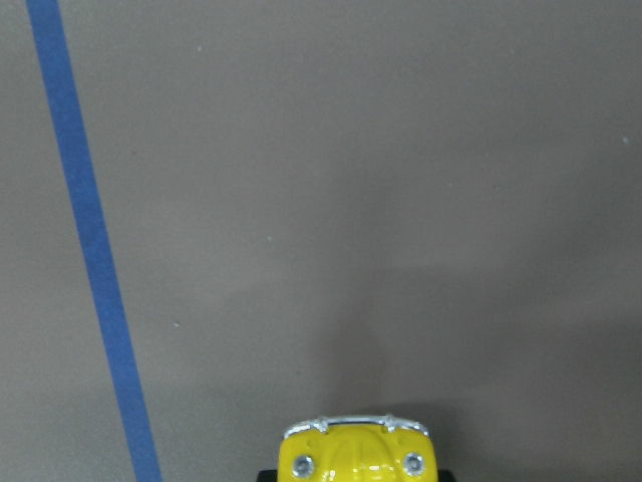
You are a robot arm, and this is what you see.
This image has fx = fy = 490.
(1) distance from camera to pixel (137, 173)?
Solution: approximately 16.9 centimetres
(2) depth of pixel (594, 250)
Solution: approximately 17.0 centimetres
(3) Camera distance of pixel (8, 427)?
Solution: approximately 19.3 centimetres
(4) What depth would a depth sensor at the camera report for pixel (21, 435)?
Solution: approximately 19.4 centimetres
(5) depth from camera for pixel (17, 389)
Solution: approximately 18.9 centimetres
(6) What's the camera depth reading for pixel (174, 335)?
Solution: approximately 18.2 centimetres
